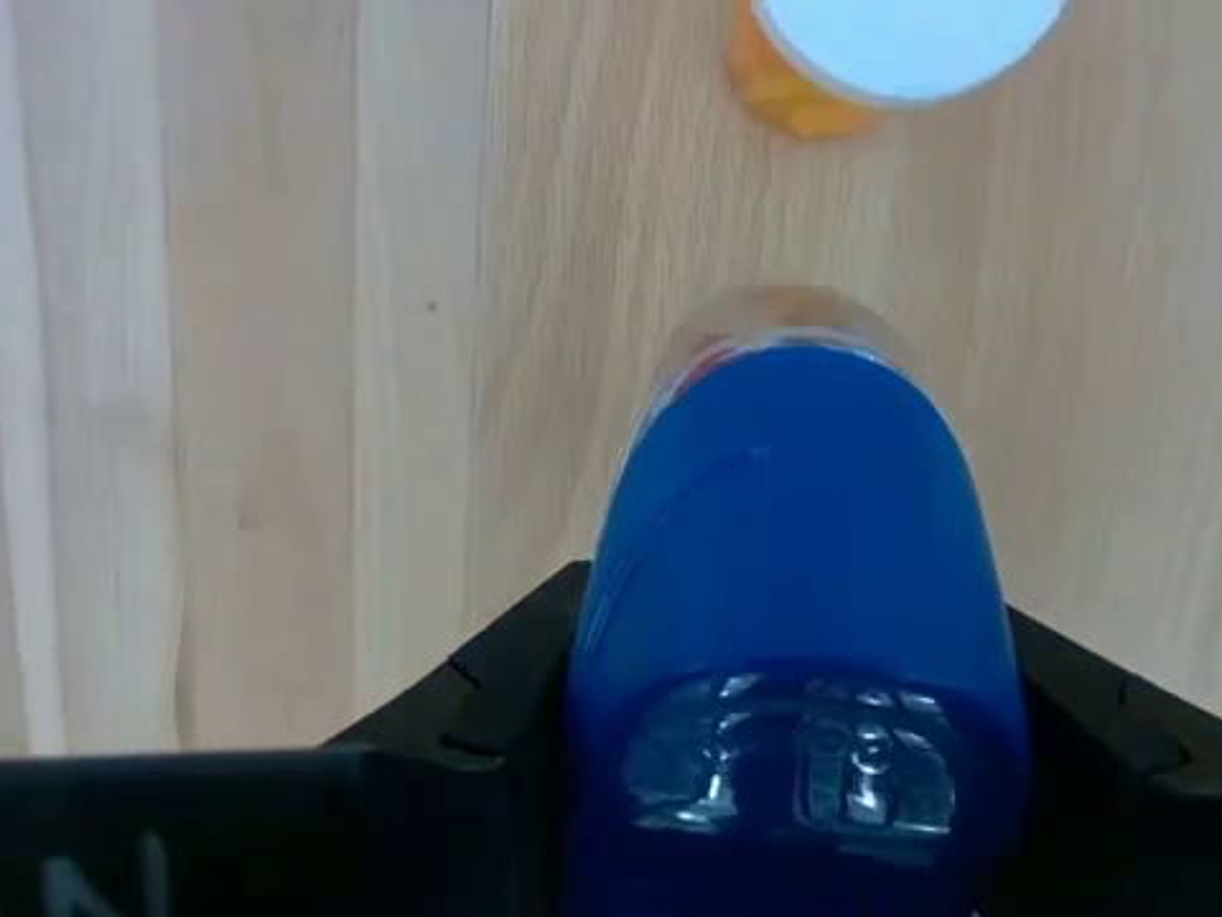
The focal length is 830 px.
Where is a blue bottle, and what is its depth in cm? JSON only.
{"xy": [800, 742], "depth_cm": 6.3}
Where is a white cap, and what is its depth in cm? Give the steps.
Location: (897, 52)
Edges: (782, 53), (1027, 53)
Size in pixels = 1027 − 782 = 245 px
Actual size ≈ 3.2 cm
Distance = focal length × actual size ÷ size in pixels = 830 × 3.2 ÷ 245 = 10.8 cm
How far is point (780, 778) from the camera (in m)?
0.064
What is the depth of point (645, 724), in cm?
6.3
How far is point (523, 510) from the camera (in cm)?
19.0
